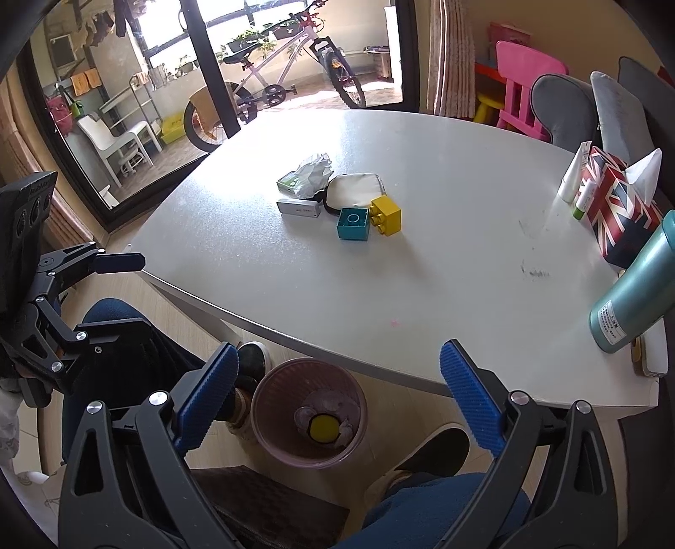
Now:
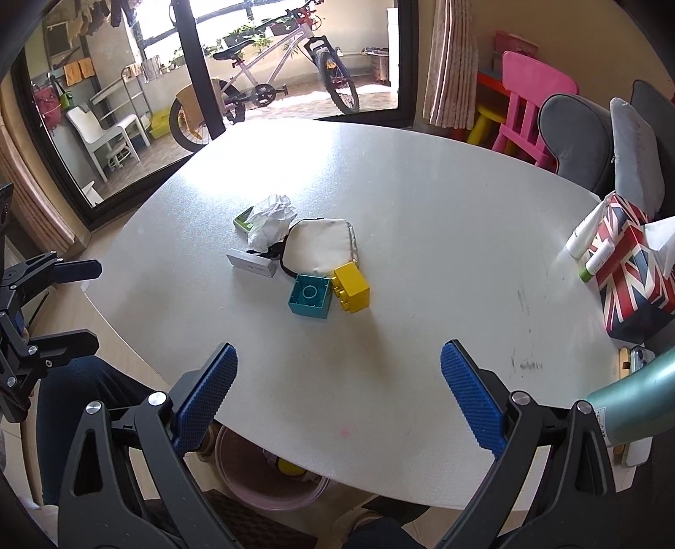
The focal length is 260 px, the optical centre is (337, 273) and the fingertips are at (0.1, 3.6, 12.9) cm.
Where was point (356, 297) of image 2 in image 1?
[392, 217]
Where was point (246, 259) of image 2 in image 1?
[295, 203]
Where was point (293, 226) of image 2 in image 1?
[332, 180]
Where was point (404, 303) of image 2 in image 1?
[428, 229]
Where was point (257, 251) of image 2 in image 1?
[303, 198]
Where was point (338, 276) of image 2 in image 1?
[375, 204]
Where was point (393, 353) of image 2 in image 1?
[425, 263]
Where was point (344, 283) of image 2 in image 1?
[381, 208]
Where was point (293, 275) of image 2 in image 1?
[336, 212]
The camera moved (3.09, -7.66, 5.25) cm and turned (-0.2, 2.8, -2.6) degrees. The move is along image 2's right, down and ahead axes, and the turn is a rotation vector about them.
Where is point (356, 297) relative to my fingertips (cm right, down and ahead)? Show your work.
Match in image 1: (392, 217)
Lens distortion: small
Without the rotation = (392, 217) rotated by (0.2, -2.8, 2.6) degrees = (381, 219)
Parallax in y = 219 - 297 = -78 px
Pixels from centre = 219 - 273 = -54 px
Depth = (focal length * move down - pixels from centre * move ahead) / parallax = (260 * (-7.66) - (-54) * 5.25) / (-78) = (-1991.6 - (-283.5)) / (-78) = -1708.1 / (-78) = 21.9 cm
Right of the camera = (x - centre x) * depth / focal length = (356 - 337) * 21.9 / 260 = 1.6 cm
Down from the camera = (y - centre y) * depth / focal length = (297 - 273) * 21.9 / 260 = 2.0 cm
From the fingertips = (right, down, depth) - fingertips = (1.6, 2.0, 21.9) - (0.1, 3.6, 12.9) = (1.5, -1.6, 9.0) cm
Between the fingers? no
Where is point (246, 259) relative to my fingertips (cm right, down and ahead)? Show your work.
Match in image 1: (295, 203)
Lens distortion: small
Without the rotation = (295, 203) rotated by (0.2, -2.8, 2.6) degrees = (285, 199)
Parallax in y = 199 - 259 = -60 px
Pixels from centre = 199 - 273 = -74 px
Depth = (focal length * move down - pixels from centre * move ahead) / parallax = (260 * (-7.66) - (-74) * 5.25) / (-60) = (-1991.6 - (-388.5)) / (-60) = -1603.1 / (-60) = 26.7 cm
Right of the camera: about -9.8 cm
Down from the camera: about -1.5 cm
From the fingertips = (right, down, depth) - fingertips = (-9.8, -1.5, 26.7) - (0.1, 3.6, 12.9) = (-9.9, -5.1, 13.8) cm
Between the fingers? no
